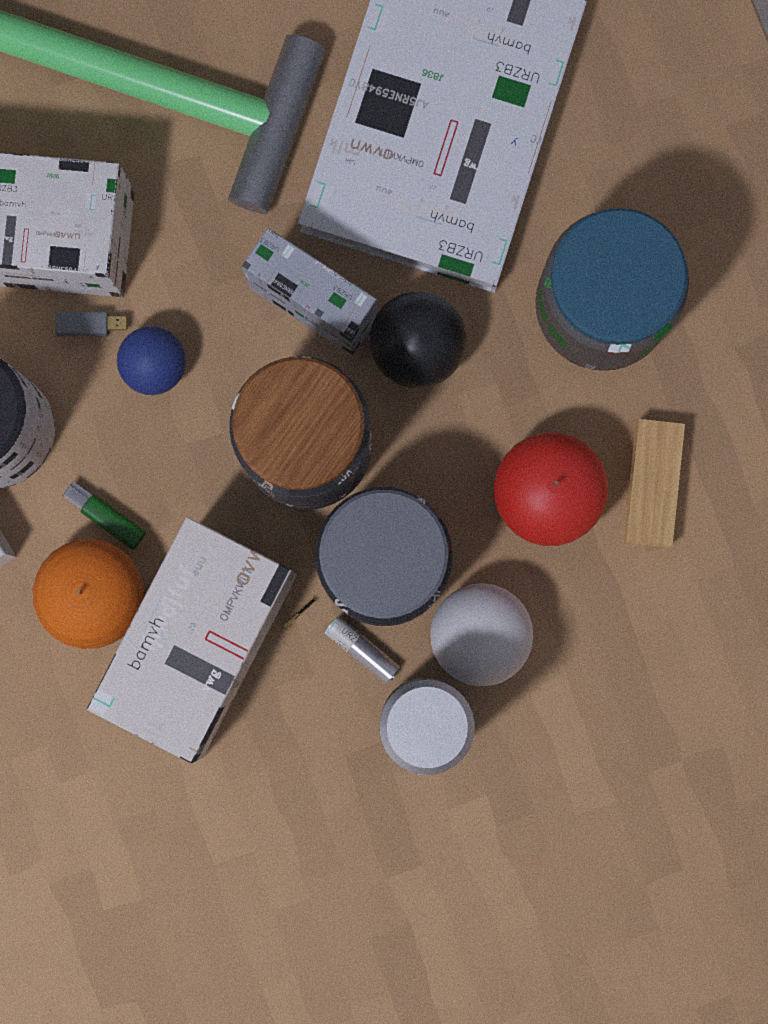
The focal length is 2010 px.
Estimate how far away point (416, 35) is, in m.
1.260
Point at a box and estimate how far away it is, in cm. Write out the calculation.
Pixel: (310, 291)
Edges: (251, 253), (369, 330)
Span in the image = sqrt((369 - 251)**2 + (330 - 253)**2) = 141 px
True span ~ 9.0 cm
Depth = focal length * true span / span in the image = 2010 * 9.0 / 141 = 128.3 cm
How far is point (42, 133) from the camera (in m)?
1.282
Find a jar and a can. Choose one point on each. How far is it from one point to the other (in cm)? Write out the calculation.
Jar: at (384, 556), depth ~ 116.5 cm
Can: at (426, 726), depth ~ 112.0 cm
Offset in the image plane ~ 9.6 cm
Depth offset = 116.5 - 112.0 = 4.5 cm
Straight-line distance = sqrt(offset in the image plane**2 + depth offset**2) = sqrt(9.6**2 + 4.5**2) = 10.6 cm
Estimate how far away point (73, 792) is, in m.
1.251
